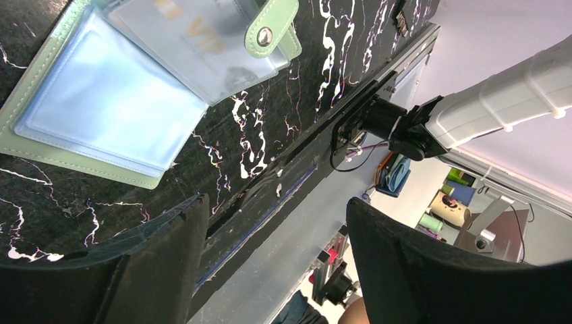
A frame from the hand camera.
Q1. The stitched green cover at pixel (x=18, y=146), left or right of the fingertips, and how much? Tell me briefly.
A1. 4.8 in to the left or so.

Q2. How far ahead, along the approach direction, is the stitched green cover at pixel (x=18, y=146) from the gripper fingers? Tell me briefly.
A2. Roughly 0.5 in ahead of the tips.

